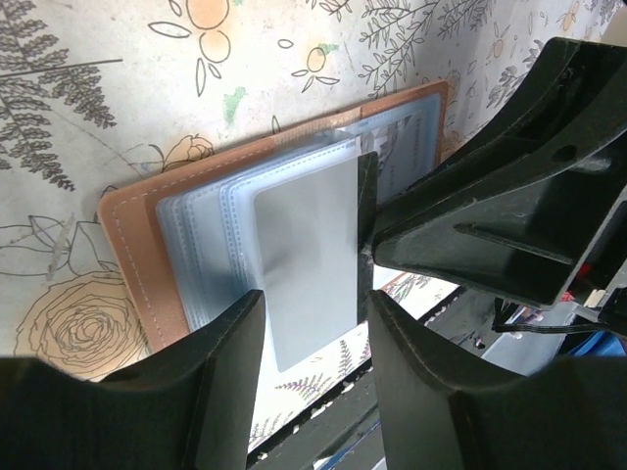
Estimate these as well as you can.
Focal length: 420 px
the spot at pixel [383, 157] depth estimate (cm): 18.1
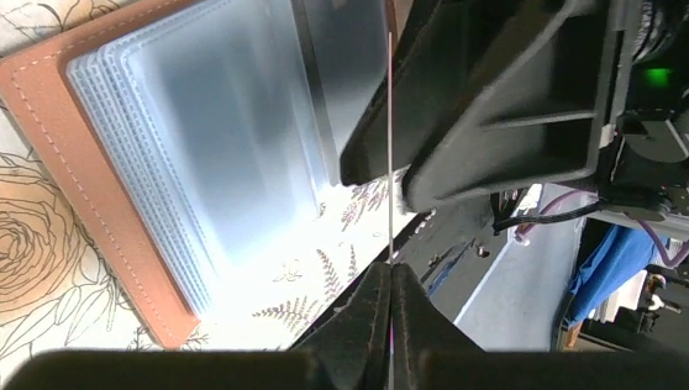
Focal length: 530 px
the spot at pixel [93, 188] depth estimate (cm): 15.0
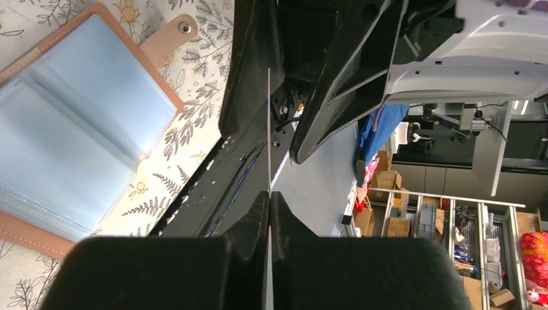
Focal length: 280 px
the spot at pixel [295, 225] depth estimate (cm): 9.3
